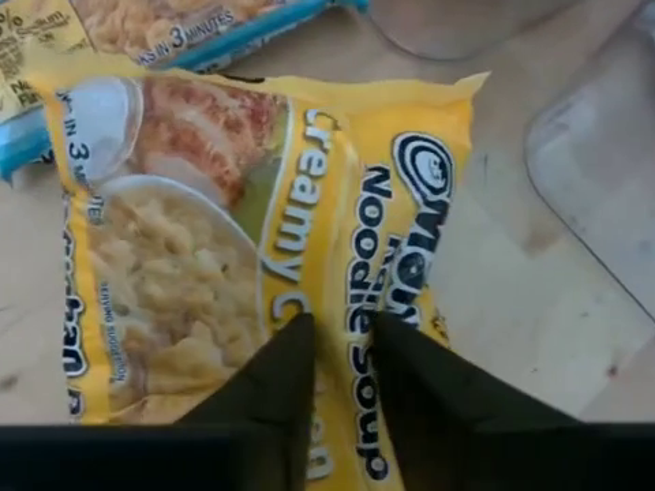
### Which object, the spot at pixel (x=414, y=123) or the spot at pixel (x=401, y=469), has more distance to the camera?
The spot at pixel (x=414, y=123).

### Say the depth of the spot at pixel (x=130, y=183).
109 mm.

### What is the depth value of the spot at pixel (x=561, y=117)?
161 mm.

### how far away is the spot at pixel (x=629, y=139) from the camera in this shot
164 mm.

### the spot at pixel (x=496, y=403) further from lens than the spot at pixel (x=414, y=142)
No.

### Now find how far the spot at pixel (x=629, y=139) is from the spot at pixel (x=401, y=469).
146 mm.

### Please determine how far apart the spot at pixel (x=414, y=123) and the spot at pixel (x=414, y=142) are.
6 mm.

